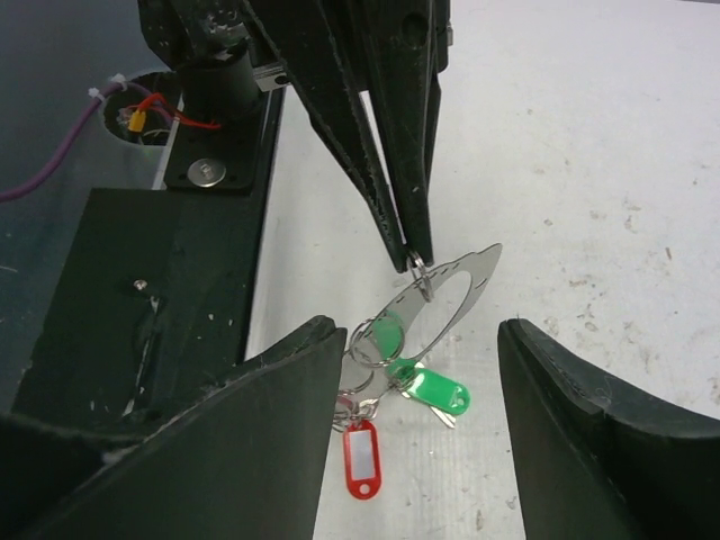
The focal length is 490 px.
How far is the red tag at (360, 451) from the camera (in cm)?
29.8
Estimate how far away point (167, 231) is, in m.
0.378
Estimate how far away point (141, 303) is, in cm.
34.7
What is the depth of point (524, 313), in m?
0.383
